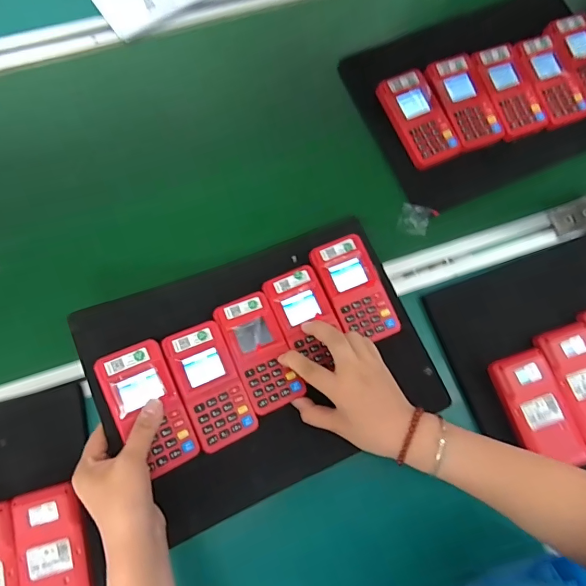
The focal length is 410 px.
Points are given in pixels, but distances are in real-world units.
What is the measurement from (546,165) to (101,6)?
62.5 cm

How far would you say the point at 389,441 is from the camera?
389mm

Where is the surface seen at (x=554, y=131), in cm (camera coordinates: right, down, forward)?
(33.2, -20.6, 54.2)

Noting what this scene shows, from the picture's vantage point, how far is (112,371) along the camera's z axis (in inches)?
15.09

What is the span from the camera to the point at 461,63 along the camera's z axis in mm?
545

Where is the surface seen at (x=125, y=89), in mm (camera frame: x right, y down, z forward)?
(-225, -270, 541)

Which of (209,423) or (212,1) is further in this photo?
(212,1)

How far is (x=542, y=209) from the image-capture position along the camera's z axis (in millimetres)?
556

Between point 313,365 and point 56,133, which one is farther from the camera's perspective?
point 56,133

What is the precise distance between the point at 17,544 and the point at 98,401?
0.533 ft

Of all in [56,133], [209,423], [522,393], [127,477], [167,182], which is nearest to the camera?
[127,477]

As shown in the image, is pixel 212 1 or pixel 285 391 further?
pixel 212 1

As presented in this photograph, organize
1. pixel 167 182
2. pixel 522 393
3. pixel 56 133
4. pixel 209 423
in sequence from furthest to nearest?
pixel 167 182
pixel 56 133
pixel 522 393
pixel 209 423

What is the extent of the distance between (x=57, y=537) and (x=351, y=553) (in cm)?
29.4

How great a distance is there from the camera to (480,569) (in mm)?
403

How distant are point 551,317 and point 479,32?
0.43 metres

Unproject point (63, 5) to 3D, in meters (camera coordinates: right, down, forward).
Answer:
(-0.379, -0.472, 0.662)

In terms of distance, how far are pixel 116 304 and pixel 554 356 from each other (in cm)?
47.8

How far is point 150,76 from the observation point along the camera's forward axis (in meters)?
0.55

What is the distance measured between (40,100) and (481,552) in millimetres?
713

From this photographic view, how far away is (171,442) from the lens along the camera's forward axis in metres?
0.39

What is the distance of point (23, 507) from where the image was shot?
393 mm

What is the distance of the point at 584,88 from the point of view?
1.834 ft
